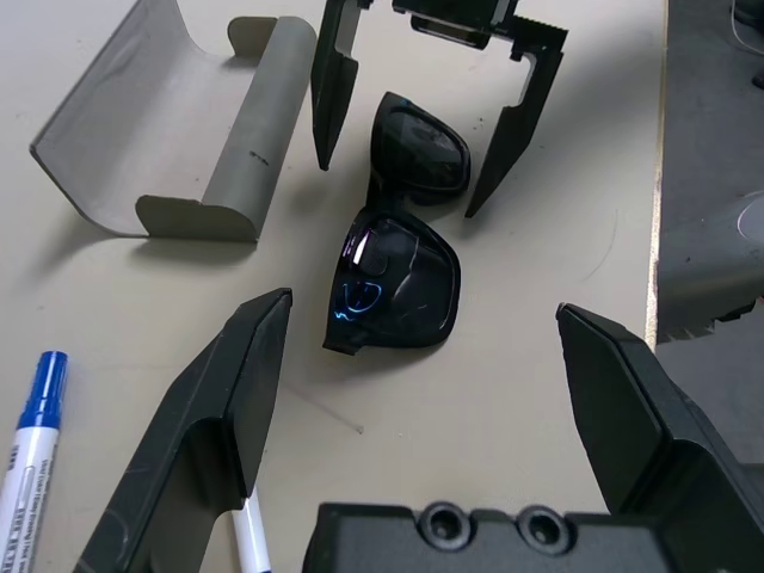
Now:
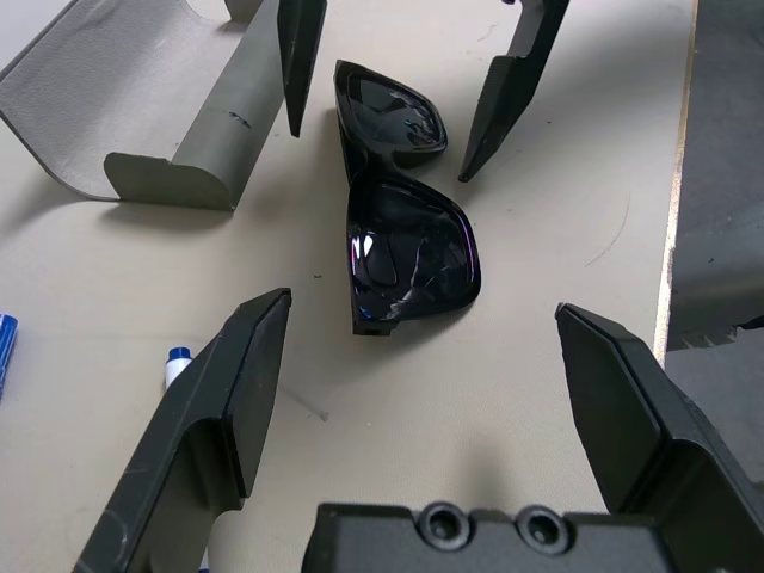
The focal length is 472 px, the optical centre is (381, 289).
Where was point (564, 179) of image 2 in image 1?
[557, 201]
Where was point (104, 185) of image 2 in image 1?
[133, 223]
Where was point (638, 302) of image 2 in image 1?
[629, 313]
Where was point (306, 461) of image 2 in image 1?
[344, 471]
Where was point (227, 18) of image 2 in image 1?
[231, 53]
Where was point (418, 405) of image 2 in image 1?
[441, 415]
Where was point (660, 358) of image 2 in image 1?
hidden
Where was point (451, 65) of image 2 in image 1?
[447, 94]
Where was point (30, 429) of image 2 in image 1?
[89, 455]
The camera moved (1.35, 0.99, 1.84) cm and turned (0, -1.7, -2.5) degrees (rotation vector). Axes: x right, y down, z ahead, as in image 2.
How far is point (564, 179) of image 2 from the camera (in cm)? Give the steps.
In image 1: (557, 201)
Lens distortion: small
With the camera's turn undone = (557, 201) rotated by (0, 1.7, 2.5) degrees = (577, 208)
Shift in y = 208 - 179 = 29 px
Pixels from centre = 208 - 289 = -81 px
Depth = (focal length * move down - pixels from centre * move ahead) / shift = (472 * 0.99 - (-81) * 1.84) / 29 = (467.28 - (-149.04)) / 29 = 616.32 / 29 = 21.3 cm
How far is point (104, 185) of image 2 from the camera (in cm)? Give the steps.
In image 1: (133, 223)
Lens distortion: small
With the camera's turn undone = (133, 223) rotated by (0, 1.7, 2.5) degrees = (154, 214)
Shift in x = 154 - 104 = 50 px
Pixels from centre = 154 - 381 = -227 px
Depth = (focal length * move right - pixels from centre * move ahead) / shift = (472 * 1.35 - (-227) * 1.84) / 50 = (637.2 - (-417.68)) / 50 = 1054.88 / 50 = 21.1 cm
